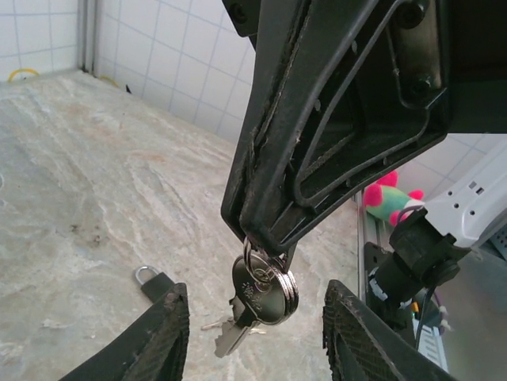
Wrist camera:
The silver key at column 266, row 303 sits 7.8 cm from the camera.
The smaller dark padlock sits 35.1 cm from the camera.
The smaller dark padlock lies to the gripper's left.
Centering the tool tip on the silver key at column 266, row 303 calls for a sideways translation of 0.2 cm right.
